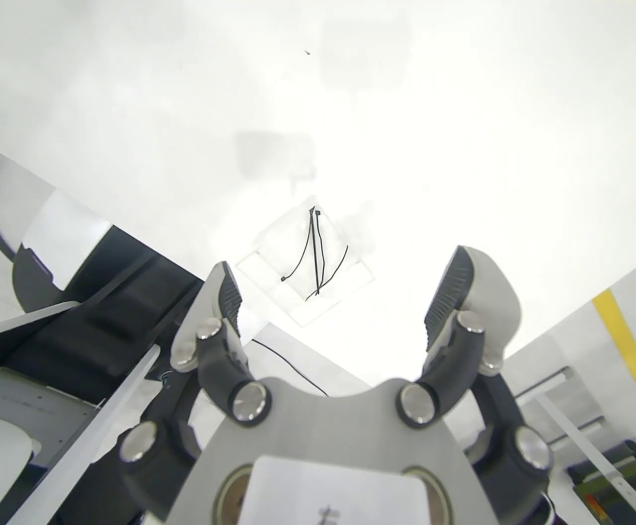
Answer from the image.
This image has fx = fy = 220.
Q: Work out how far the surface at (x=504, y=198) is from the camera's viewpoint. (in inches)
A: Its depth is about 9.0 inches.
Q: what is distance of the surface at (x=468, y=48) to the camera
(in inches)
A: It's about 7.1 inches away.
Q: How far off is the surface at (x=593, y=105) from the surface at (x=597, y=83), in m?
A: They're about 0.017 metres apart.
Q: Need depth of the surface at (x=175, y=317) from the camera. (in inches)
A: It's about 22.8 inches away.
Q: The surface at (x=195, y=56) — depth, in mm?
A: Maybe 171 millimetres.
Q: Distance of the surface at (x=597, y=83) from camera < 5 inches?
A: No.
